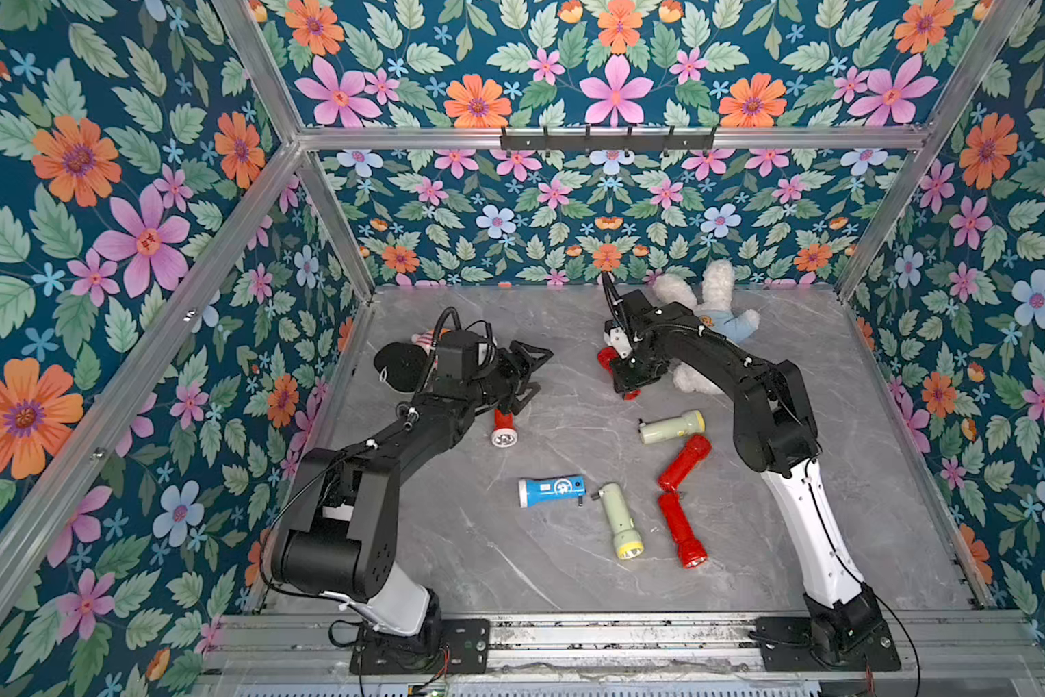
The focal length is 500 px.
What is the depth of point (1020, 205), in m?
0.775
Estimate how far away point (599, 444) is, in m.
0.968
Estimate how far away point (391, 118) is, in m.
0.929
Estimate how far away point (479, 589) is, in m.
0.808
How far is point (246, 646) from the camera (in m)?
0.766
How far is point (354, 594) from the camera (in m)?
0.454
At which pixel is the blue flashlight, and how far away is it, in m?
(529, 490), 0.862 m
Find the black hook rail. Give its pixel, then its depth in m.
(546, 143), 0.939 m
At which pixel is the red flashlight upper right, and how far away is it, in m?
(697, 447), 0.926 m
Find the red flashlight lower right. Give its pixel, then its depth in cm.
(692, 552), 81.4 cm
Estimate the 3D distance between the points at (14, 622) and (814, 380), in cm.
120.9
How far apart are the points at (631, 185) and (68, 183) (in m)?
0.849
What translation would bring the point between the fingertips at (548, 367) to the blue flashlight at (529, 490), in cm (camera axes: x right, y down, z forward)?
-3.0, 20.9, -4.0
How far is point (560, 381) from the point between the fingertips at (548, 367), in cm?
16.0
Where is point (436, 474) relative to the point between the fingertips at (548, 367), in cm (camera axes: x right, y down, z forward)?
-21.2, 20.2, 3.4
